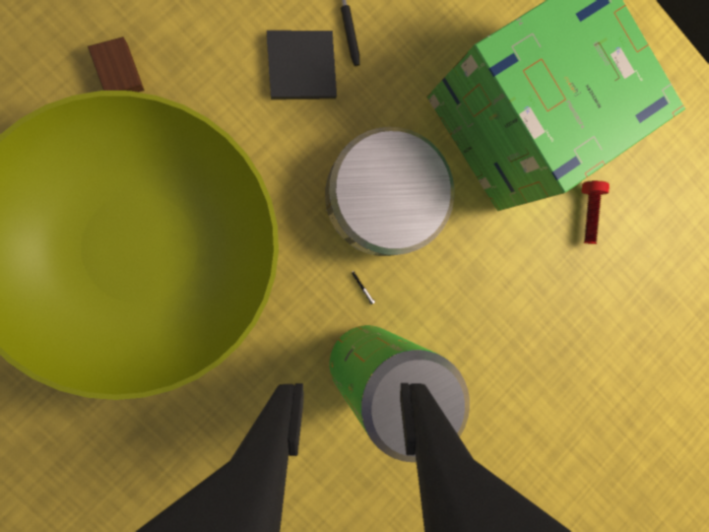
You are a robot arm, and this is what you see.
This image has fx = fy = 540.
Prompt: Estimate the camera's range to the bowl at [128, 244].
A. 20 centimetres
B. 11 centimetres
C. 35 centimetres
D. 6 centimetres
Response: C. 35 centimetres

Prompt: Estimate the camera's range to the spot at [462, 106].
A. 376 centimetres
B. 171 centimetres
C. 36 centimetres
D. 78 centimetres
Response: C. 36 centimetres

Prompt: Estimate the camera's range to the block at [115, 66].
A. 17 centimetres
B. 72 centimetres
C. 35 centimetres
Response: C. 35 centimetres

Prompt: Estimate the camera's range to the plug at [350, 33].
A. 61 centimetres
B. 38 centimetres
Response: B. 38 centimetres

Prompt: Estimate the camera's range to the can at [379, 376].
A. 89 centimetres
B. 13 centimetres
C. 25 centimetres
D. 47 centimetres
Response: C. 25 centimetres

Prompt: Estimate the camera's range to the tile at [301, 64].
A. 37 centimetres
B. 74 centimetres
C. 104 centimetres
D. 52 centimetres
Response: A. 37 centimetres

